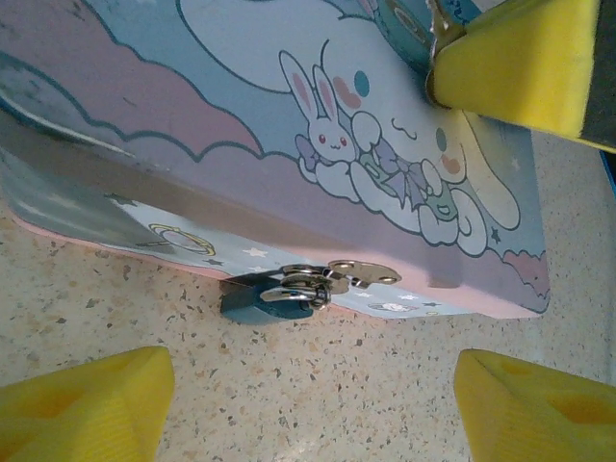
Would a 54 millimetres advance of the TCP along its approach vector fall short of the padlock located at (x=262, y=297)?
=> no
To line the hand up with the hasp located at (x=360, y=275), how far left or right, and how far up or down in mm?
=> right by 12 / up by 17
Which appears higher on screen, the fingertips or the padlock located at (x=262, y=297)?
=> the padlock located at (x=262, y=297)
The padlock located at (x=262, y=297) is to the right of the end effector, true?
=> no
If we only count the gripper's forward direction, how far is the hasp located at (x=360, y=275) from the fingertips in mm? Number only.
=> 16
